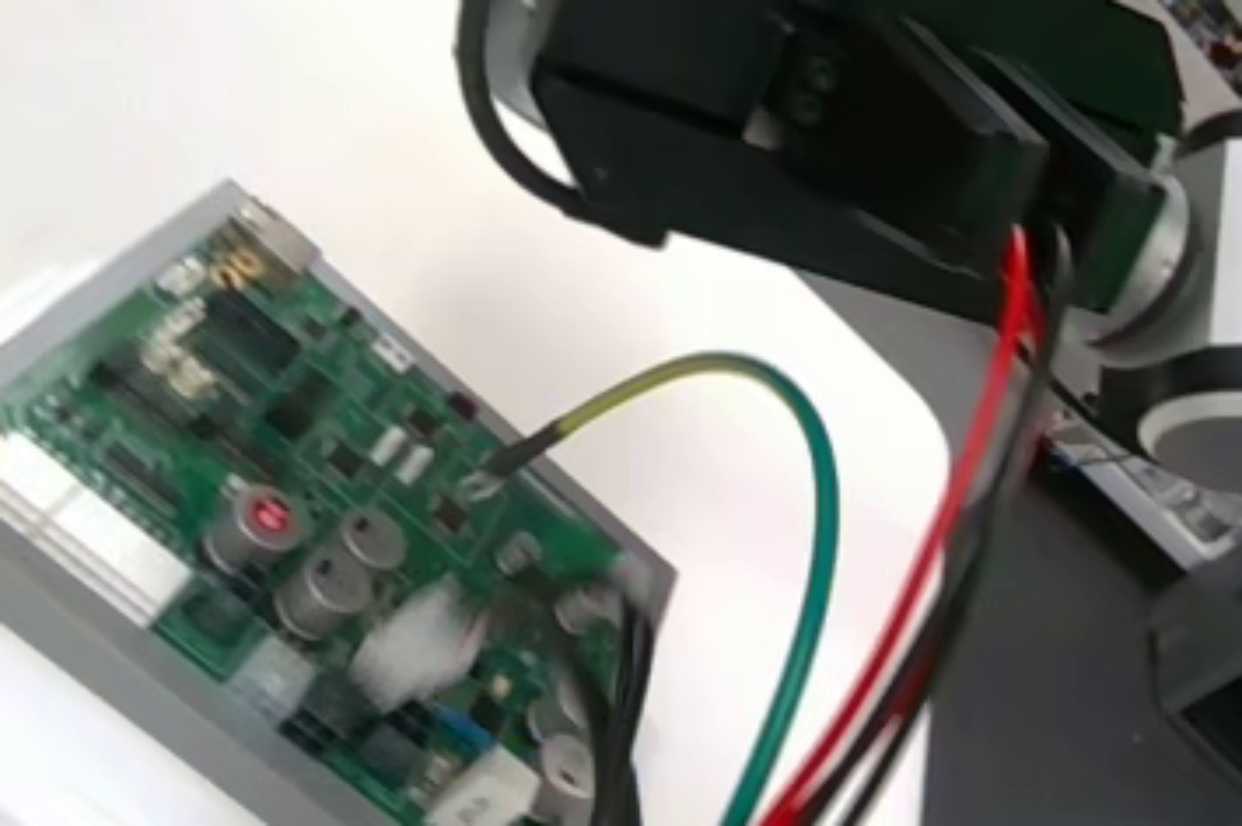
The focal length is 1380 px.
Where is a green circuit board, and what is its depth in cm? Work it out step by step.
Position in the image: (239, 362)
Opposite edges: (101, 318), (538, 727)
Apparent size = sqrt((538 - 101)^2 + (727 - 318)^2) = 599 px
Real size ≈ 15.4 cm
Depth = focal length * real size / apparent size = 1380 * 15.4 / 599 = 35.5 cm
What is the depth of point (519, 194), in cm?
81.6
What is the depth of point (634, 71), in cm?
23.0
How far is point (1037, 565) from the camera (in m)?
2.846
